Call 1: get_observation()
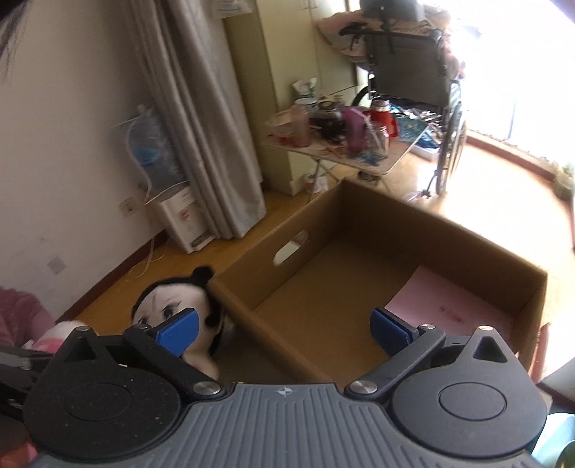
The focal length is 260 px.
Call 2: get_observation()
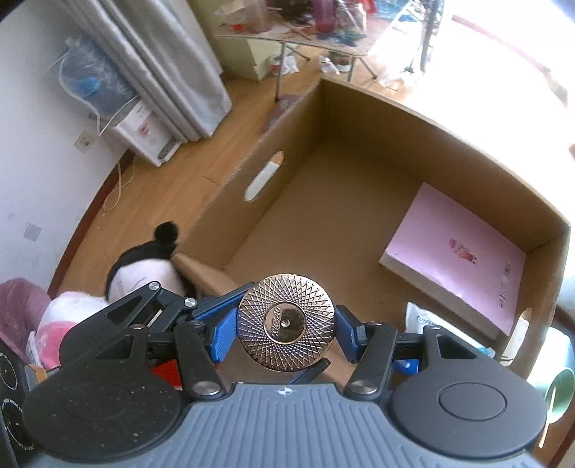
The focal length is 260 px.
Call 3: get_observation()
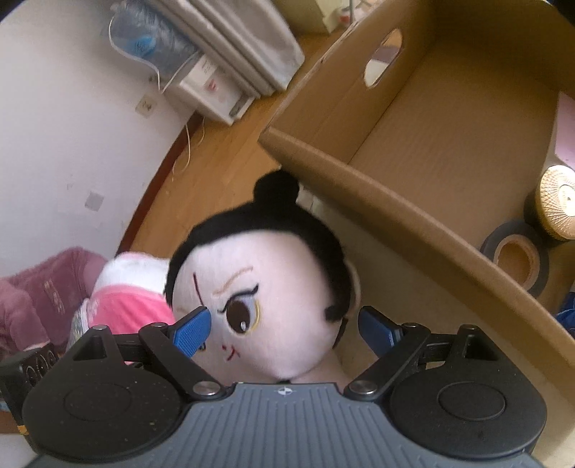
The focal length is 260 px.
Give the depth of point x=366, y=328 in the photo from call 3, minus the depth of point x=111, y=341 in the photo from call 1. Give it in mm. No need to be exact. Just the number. 35
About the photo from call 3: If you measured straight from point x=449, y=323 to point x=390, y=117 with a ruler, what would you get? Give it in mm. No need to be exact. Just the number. 197
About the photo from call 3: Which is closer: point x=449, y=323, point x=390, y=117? point x=449, y=323
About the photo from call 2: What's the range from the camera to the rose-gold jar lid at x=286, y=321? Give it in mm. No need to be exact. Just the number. 123
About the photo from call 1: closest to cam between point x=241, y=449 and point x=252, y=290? point x=241, y=449
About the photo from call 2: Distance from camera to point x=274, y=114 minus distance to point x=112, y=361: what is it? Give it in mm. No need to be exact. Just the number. 984
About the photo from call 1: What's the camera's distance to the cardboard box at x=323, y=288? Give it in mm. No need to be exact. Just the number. 431
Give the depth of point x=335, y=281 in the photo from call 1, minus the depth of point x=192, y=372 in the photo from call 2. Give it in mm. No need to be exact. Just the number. 372
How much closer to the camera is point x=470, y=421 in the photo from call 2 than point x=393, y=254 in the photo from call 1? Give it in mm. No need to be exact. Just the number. 404
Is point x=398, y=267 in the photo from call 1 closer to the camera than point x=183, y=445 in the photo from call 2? no
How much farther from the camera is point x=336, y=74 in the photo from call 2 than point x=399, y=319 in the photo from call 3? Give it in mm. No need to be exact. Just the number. 848
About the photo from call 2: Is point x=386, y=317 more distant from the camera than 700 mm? no
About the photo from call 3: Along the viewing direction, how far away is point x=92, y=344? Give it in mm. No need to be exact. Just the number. 71
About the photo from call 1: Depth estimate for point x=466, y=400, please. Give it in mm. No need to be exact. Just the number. 44
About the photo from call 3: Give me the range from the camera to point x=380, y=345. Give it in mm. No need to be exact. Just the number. 98
